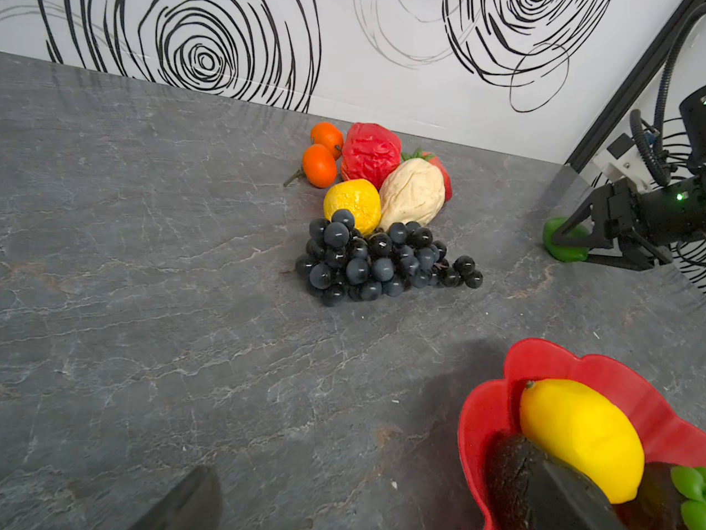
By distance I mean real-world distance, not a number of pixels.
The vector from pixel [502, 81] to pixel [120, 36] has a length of 0.575 metres.
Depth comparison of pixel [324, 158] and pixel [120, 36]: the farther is pixel [120, 36].
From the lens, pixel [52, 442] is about 0.199 metres away.
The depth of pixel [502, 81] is 0.648 metres.
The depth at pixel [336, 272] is 0.298 metres.
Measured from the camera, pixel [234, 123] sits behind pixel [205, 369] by 0.213 metres.
